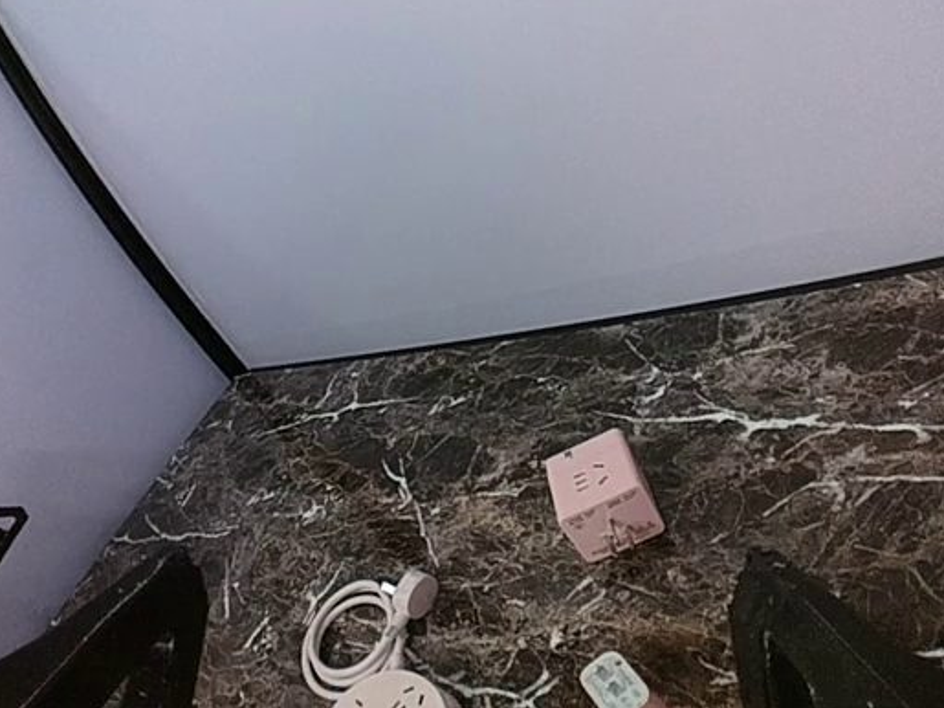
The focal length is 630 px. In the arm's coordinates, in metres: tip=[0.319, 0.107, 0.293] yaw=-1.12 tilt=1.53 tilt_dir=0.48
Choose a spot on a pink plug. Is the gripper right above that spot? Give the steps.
Pink plug: pixel (605, 510)
Going straight down, the gripper lands: below the image
Offset right in the image ≈ -0.029 m
Offset up in the image ≈ 0.205 m
Image right, in the arm's axes = (cos(yaw), sin(yaw)) = (cos(-1.12), sin(-1.12)) = (0.436, -0.900)
Image up, in the arm's axes = (-sin(yaw), cos(yaw)) = (0.900, 0.436)
Move = offset right × image right + offset up × image up = -0.029 × (0.436, -0.900) + 0.205 × (0.900, 0.436) = (0.172, 0.115) m
Goal = tip + move = (0.319, 0.107) + (0.172, 0.115) = (0.491, 0.222) m
Distance to move = √(0.172² + 0.115²) = 0.207 m
Lined up (within 0.02 m)? 0.207 ≥ 0.02, so no
